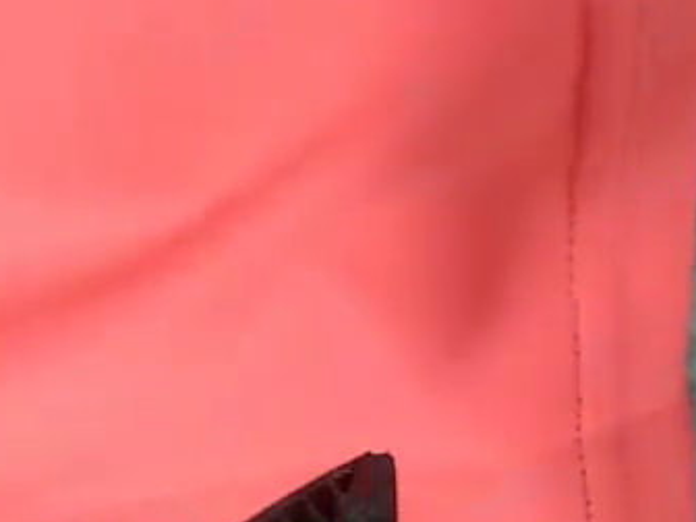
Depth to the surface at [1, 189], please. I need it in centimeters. 15.0 centimeters
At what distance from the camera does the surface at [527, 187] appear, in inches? 5.5 inches
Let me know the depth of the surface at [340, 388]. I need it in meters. 0.158 meters
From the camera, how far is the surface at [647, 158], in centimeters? 13.4 centimeters
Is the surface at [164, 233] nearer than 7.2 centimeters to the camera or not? no
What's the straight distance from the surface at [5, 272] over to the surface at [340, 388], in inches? 2.2 inches
